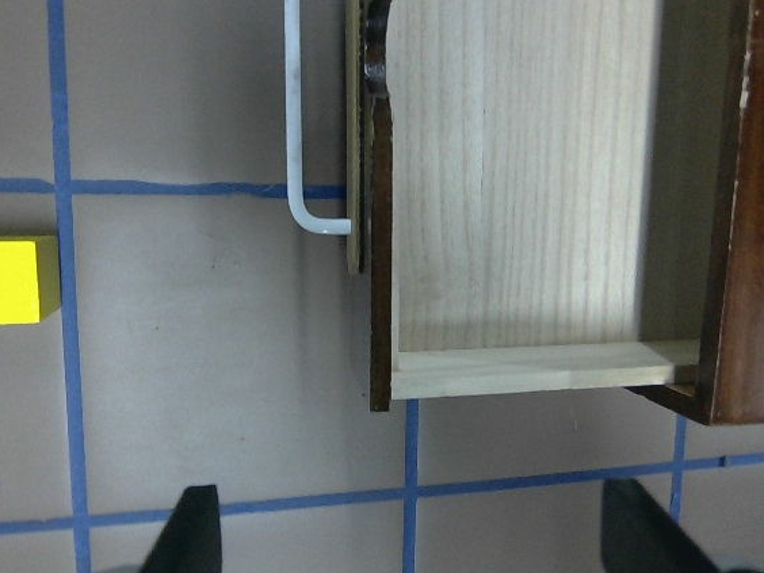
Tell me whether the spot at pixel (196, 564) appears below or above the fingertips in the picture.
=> below
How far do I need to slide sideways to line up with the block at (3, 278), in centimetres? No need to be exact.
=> left: 23
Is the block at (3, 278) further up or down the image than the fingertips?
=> up
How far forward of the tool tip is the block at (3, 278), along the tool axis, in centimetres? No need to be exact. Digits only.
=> 22
